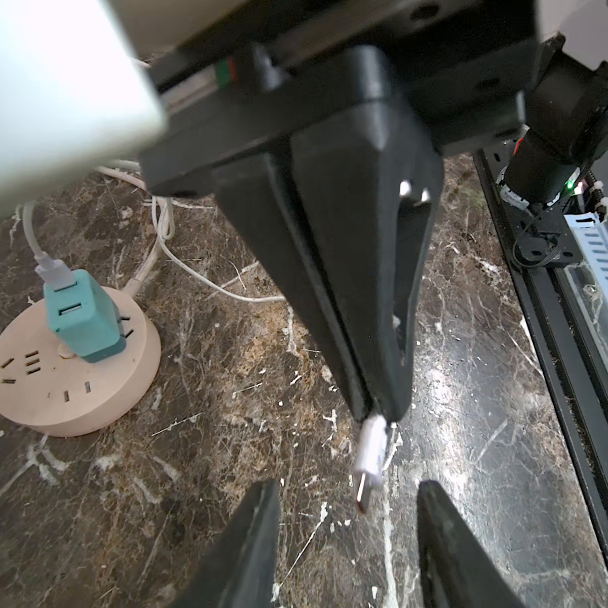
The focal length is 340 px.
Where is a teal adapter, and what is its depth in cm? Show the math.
Location: (81, 309)
Edges: (68, 286), (102, 358)
Apparent span = sqrt((102 - 68)^2 + (358 - 286)^2) = 80 px
Physical span: about 4.9 cm
Distance from the camera = focal length * physical span / apparent span = 340 * 4.9 / 80 = 20.8 cm
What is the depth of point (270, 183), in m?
0.077
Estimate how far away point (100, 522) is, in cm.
21.7
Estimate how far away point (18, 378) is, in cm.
22.7
